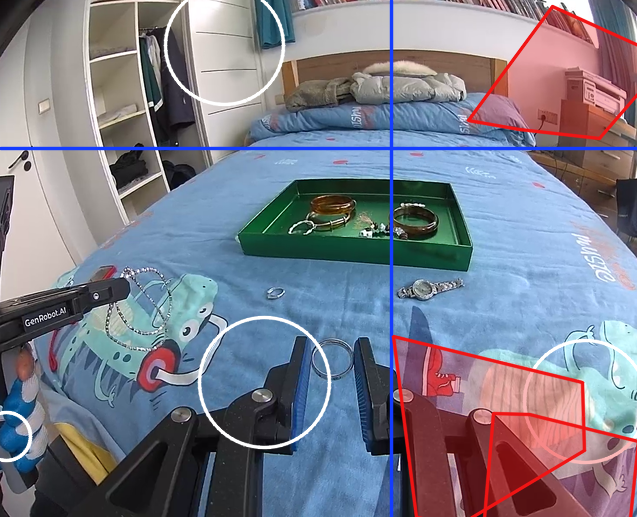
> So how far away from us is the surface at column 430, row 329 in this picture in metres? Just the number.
0.222
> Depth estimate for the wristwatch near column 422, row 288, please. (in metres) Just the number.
0.261
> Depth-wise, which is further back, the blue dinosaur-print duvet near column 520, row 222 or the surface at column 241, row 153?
surface at column 241, row 153
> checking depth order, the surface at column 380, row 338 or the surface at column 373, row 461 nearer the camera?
surface at column 373, row 461
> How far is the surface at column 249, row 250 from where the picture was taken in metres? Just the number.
0.362
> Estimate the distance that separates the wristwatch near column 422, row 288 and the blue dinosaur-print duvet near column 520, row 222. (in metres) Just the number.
0.275
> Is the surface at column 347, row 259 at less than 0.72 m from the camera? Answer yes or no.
Yes
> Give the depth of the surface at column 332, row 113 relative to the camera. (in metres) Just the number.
1.255
